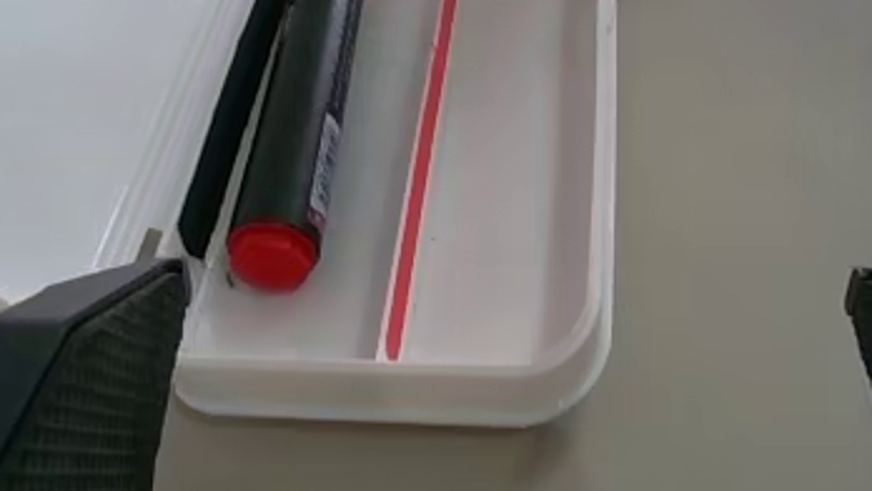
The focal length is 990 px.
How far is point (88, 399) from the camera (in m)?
0.08
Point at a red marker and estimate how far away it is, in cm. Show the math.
Position in the image: (291, 103)
Opposite edges: (271, 86), (345, 99)
Span in pixels = sqrt((345 - 271)^2 + (99 - 86)^2) = 75 px
Real span ≈ 1.7 cm
Distance from the camera = focal length * real span / span in pixels = 990 * 1.7 / 75 = 22.4 cm
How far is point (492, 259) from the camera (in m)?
0.21
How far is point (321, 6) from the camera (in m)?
0.25
